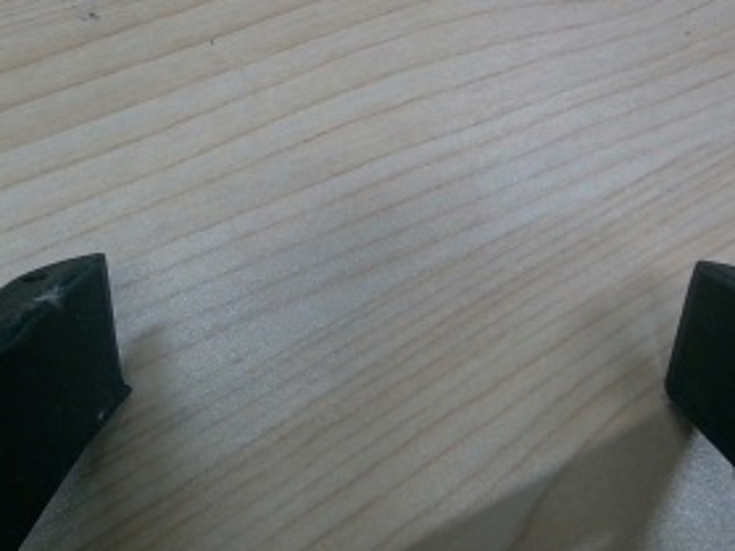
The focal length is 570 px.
Query: Hey, which is nearer the camera, the point at x=204, y=275 or the point at x=198, y=32?
Result: the point at x=204, y=275
Query: Hey, which is nearer the camera, the point at x=314, y=257 or the point at x=380, y=30?
Result: the point at x=314, y=257
Query: Hey, which is nearer the camera, the point at x=723, y=386 or the point at x=309, y=228?
Result: the point at x=723, y=386
Query: Can you tell how far the point at x=704, y=520 is from the camera? Use cm. Roughly is fine. Say it as you would aloud.
Result: ten centimetres
